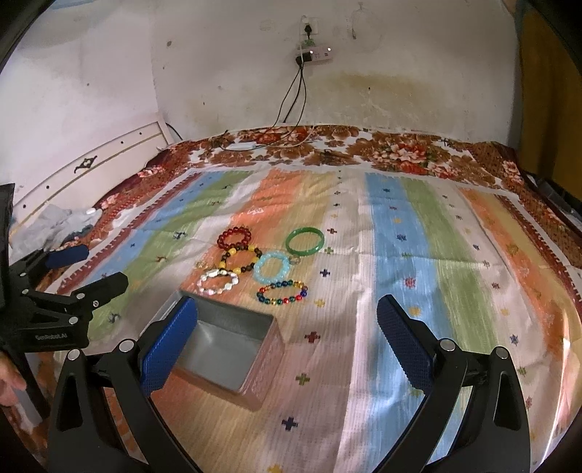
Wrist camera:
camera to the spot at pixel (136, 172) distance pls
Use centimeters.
94.7 cm
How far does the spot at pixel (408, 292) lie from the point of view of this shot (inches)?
12.0 in
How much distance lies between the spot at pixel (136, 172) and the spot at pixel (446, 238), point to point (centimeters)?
132.2 cm
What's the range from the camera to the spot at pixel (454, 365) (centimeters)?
5.0 cm
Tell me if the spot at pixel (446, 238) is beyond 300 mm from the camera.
Yes
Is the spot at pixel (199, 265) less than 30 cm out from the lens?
No
